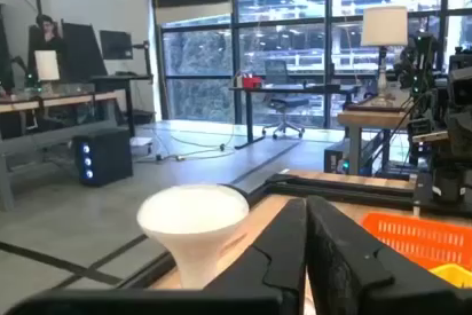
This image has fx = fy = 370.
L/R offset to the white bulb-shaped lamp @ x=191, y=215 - left 7.8 centimetres
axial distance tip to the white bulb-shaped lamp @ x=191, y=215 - 17.0 centimetres
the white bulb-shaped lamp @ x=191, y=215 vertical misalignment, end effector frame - down 9.9 centimetres
